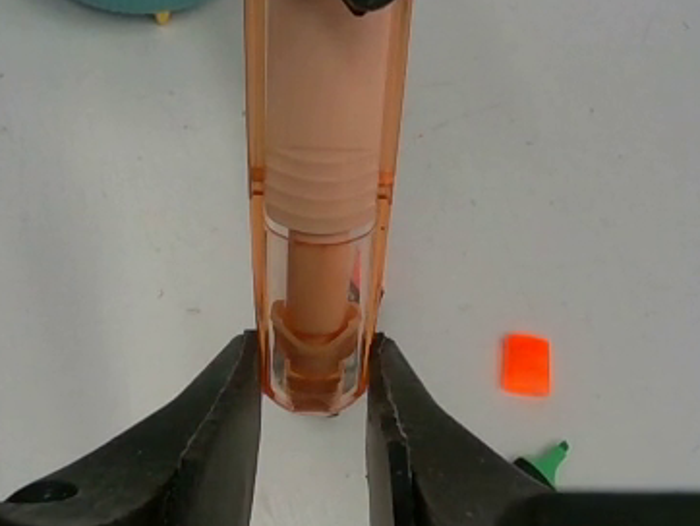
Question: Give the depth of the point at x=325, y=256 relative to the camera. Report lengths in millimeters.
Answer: The point at x=325, y=256 sits about 130 millimeters away.

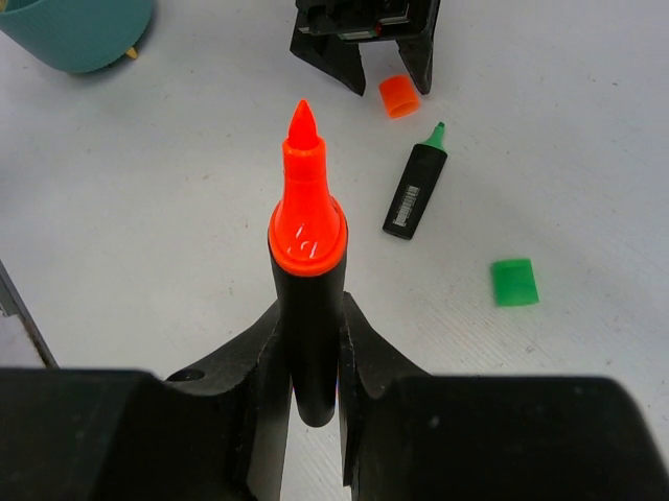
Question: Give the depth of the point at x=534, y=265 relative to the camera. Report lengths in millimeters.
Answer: The point at x=534, y=265 sits about 287 millimeters away.

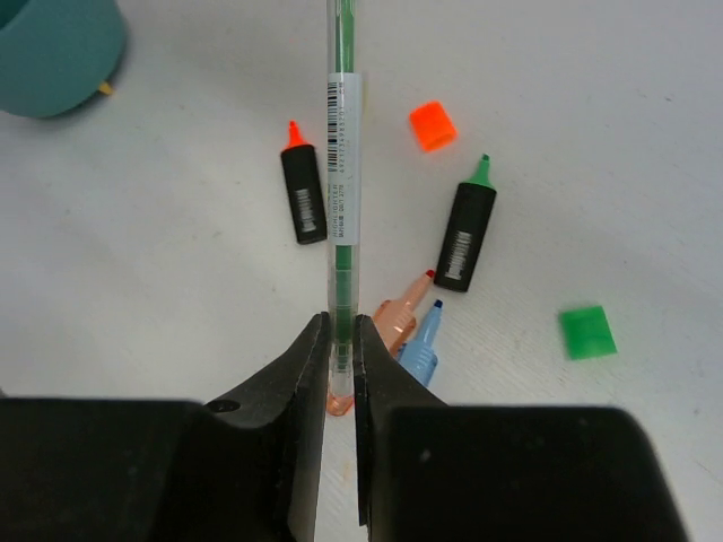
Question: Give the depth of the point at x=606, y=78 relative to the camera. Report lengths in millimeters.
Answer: The point at x=606, y=78 sits about 319 millimeters away.

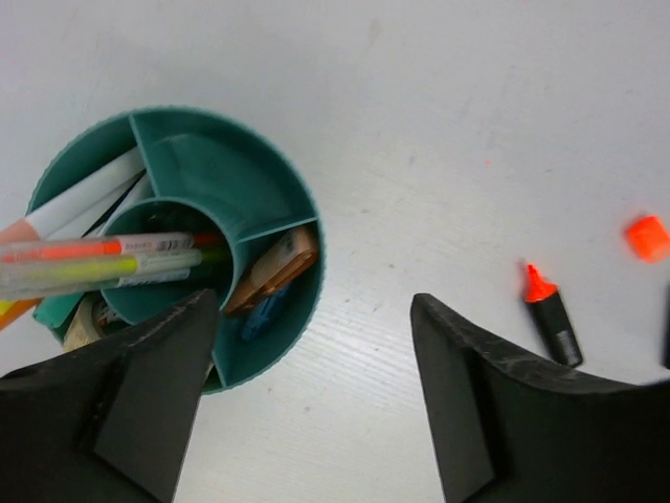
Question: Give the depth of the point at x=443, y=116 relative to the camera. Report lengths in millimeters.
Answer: The point at x=443, y=116 sits about 308 millimeters away.

